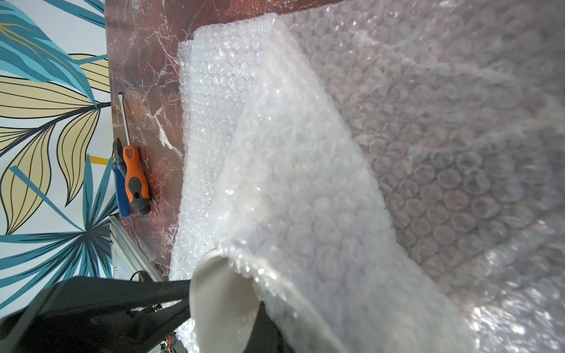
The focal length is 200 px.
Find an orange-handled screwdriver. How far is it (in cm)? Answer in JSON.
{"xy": [136, 180], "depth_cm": 32.7}
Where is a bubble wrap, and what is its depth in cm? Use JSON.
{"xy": [442, 78], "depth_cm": 9.9}
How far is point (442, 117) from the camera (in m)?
0.101
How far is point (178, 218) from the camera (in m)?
0.294
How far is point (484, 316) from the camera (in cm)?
10.1
